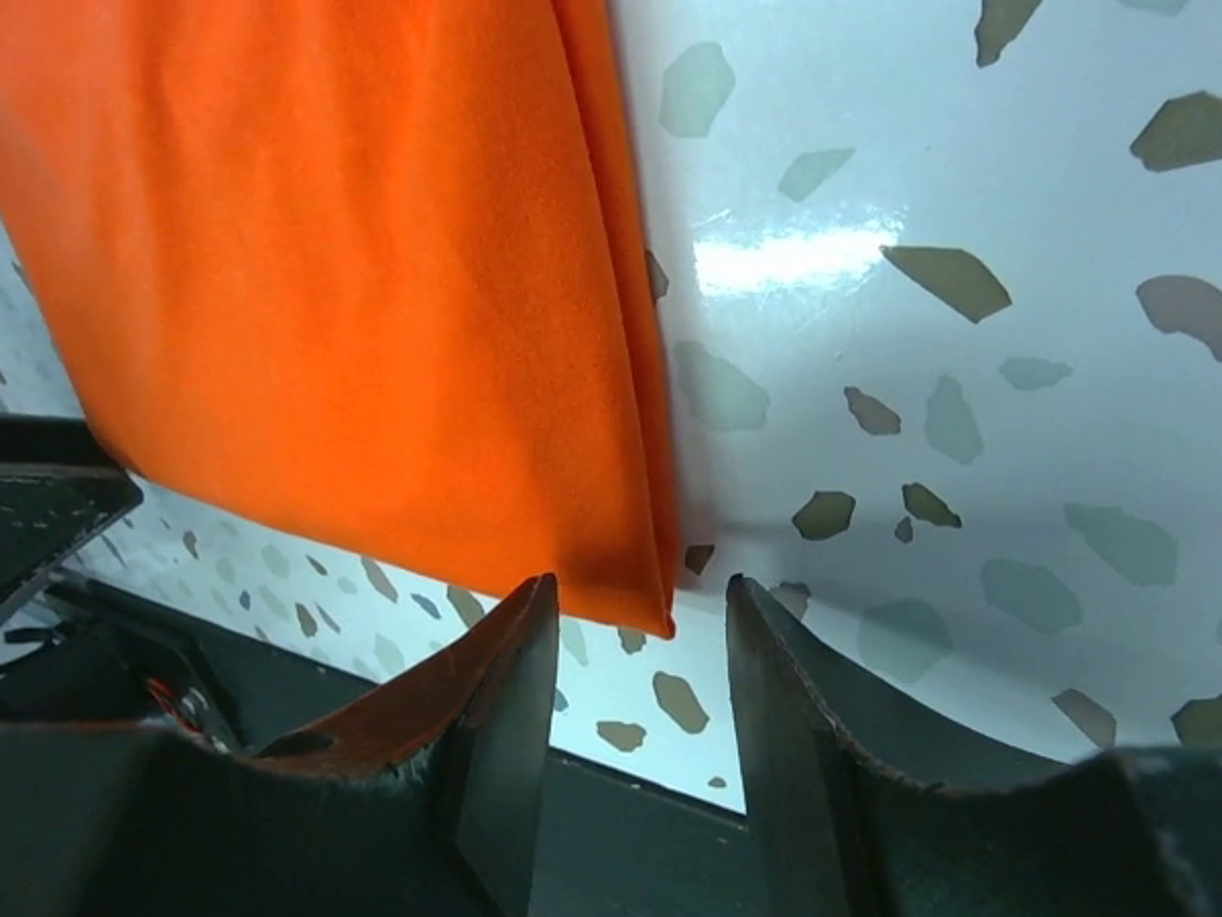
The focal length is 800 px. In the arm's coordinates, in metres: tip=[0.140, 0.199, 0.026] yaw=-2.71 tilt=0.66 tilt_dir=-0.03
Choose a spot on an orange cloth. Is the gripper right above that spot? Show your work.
Orange cloth: pixel (328, 234)
Going straight down, the gripper lands at: (667, 572)
Gap right in the picture ≈ -0.072 m
Gap up in the picture ≈ 0.055 m
Picture right, in the arm's axes = (cos(yaw), sin(yaw)) = (cos(-2.71), sin(-2.71)) = (-0.908, -0.418)
Picture up, in the arm's axes = (-sin(yaw), cos(yaw)) = (0.418, -0.908)
Move = gap right × picture right + gap up × picture up = -0.072 × (-0.908, -0.418) + 0.055 × (0.418, -0.908) = (0.088, -0.020) m
Goal = tip + move = (0.140, 0.199) + (0.088, -0.020) = (0.228, 0.179) m
Length of the move = √(0.088² + (-0.020)²) = 0.090 m
Lined up (within 0.02 m)? 0.090 ≥ 0.02, so no
